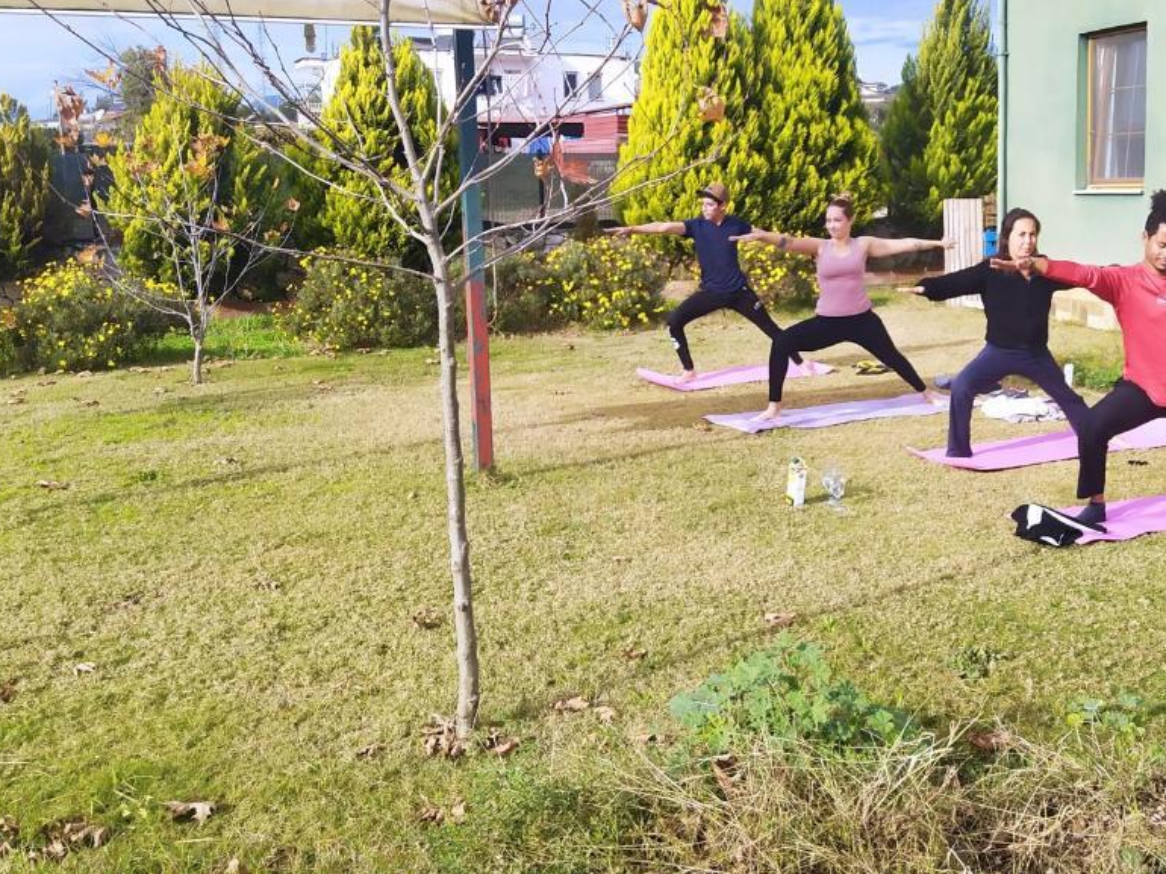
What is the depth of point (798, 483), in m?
6.973
